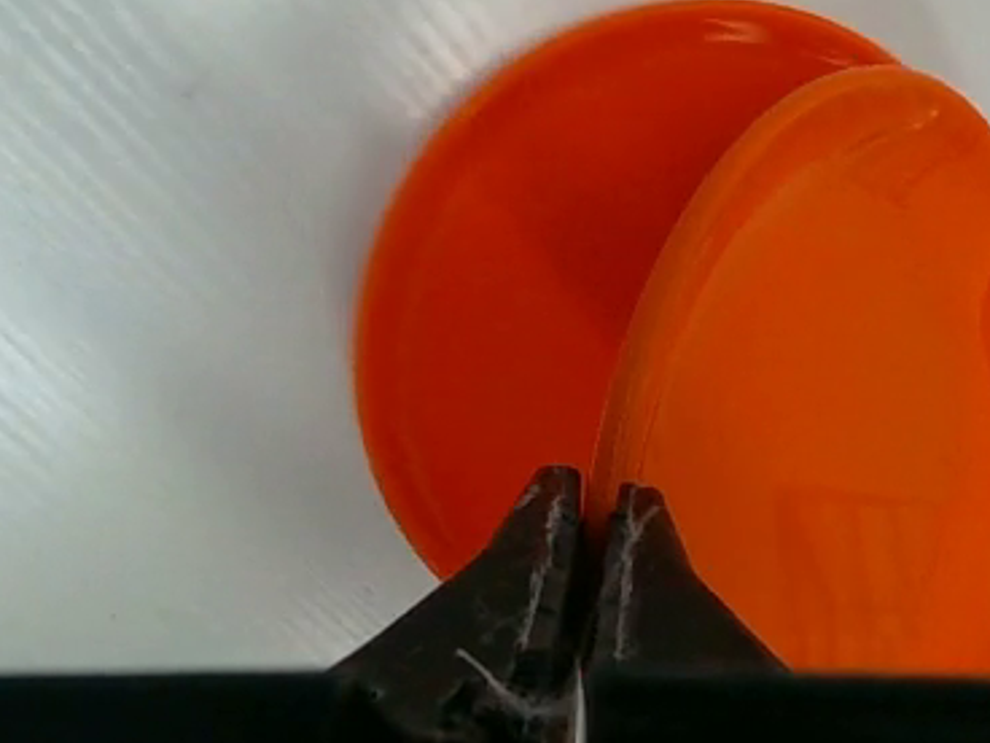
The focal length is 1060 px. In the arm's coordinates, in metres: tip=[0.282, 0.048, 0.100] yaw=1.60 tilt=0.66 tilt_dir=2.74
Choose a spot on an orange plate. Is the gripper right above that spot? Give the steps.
Orange plate: pixel (525, 227)
Spot straight below the gripper: (498, 357)
Gap right in the image ≈ 0.008 m
Gap up in the image ≈ 0.027 m
Image right, in the arm's axes = (cos(yaw), sin(yaw)) = (cos(1.60), sin(1.60)) = (-0.029, 1.000)
Image up, in the arm's axes = (-sin(yaw), cos(yaw)) = (-1.000, -0.029)
Move = gap right × image right + gap up × image up = 0.008 × (-0.029, 1.000) + 0.027 × (-1.000, -0.029) = (-0.027, 0.007) m
Target = tip + move = (0.282, 0.048) + (-0.027, 0.007) = (0.255, 0.055) m
Length of the move = √((-0.027)² + 0.007²) = 0.028 m
Lined up (within 0.02 m)? 0.028 ≥ 0.02, so no
